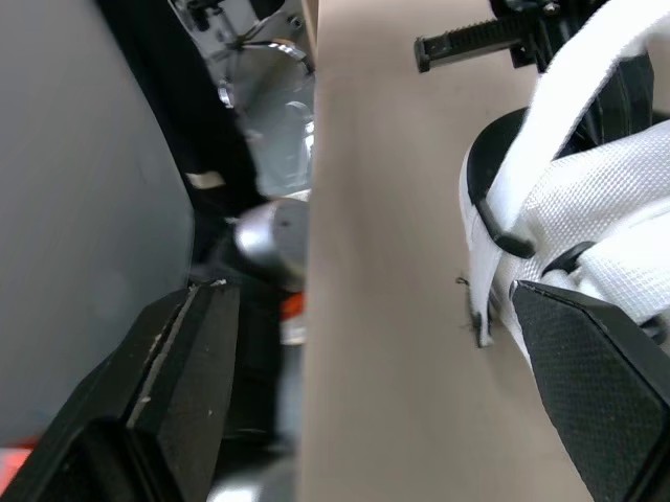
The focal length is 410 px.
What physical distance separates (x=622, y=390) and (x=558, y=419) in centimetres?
2.3

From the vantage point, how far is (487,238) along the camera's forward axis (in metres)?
0.11

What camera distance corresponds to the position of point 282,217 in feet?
1.11

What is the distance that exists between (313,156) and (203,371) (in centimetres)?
16.3

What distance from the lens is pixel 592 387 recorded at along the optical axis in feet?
0.24

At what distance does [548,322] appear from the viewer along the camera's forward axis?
0.282 feet

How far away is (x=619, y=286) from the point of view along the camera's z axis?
0.321 feet

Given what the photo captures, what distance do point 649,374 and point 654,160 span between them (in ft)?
0.23

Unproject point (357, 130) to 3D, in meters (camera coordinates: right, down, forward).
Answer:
(0.012, -0.064, 0.216)

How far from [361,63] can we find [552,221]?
0.585 ft

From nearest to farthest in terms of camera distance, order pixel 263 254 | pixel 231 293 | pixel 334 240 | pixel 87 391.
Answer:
pixel 87 391, pixel 231 293, pixel 334 240, pixel 263 254

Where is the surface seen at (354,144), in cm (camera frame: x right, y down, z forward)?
(1.0, -5.5, 21.1)

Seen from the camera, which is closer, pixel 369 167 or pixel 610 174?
pixel 610 174

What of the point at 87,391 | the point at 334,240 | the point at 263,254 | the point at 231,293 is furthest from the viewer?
the point at 263,254

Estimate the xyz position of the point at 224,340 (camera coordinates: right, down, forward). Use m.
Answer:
(-0.023, 0.018, 0.086)

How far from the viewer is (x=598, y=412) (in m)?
0.07

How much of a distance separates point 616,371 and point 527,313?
3.1 centimetres

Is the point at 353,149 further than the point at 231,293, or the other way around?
the point at 353,149

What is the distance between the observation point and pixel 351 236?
180mm

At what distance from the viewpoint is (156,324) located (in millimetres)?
71

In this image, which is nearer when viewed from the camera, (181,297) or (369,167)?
(181,297)

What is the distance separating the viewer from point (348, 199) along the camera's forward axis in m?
0.19
